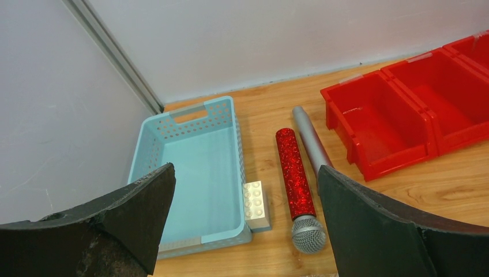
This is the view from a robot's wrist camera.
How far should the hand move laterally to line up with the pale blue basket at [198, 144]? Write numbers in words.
one hundred seventeen millimetres to the left

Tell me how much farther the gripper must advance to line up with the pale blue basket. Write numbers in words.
two hundred seventy-four millimetres

